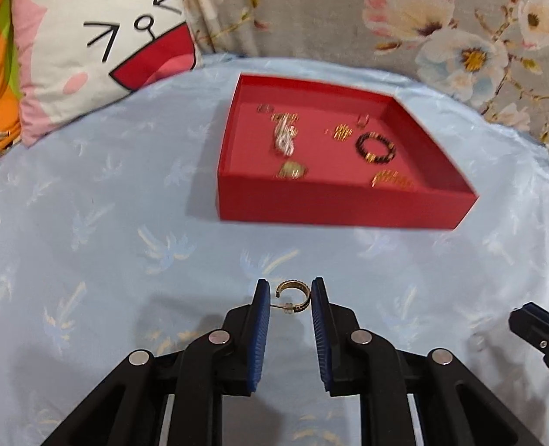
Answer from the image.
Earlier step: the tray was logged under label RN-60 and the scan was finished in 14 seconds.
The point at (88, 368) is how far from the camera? about 12.0 cm
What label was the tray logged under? RN-60
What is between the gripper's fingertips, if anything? A small gold-coloured ring
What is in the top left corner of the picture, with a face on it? It is a cushion with a cartoon face that has a big red open mouth.
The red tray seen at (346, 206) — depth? about 20.5 cm
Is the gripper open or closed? Partly open
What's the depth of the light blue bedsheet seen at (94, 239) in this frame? about 18.4 cm
